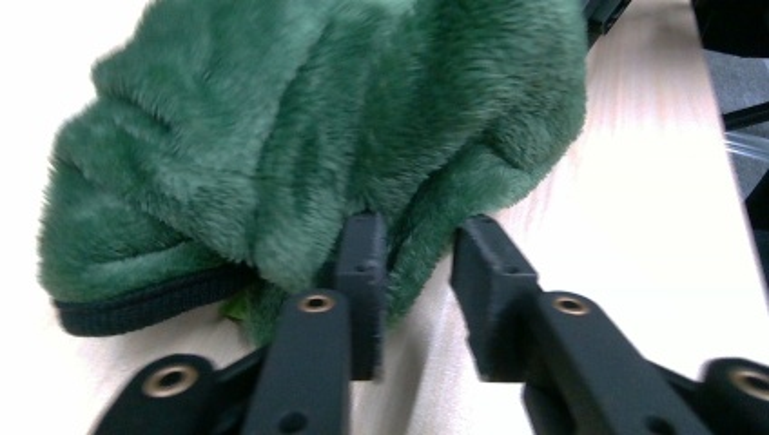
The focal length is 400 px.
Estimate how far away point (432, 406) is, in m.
0.111
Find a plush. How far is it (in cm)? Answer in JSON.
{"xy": [309, 136], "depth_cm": 10.5}
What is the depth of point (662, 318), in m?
0.131
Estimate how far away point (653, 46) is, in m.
0.224
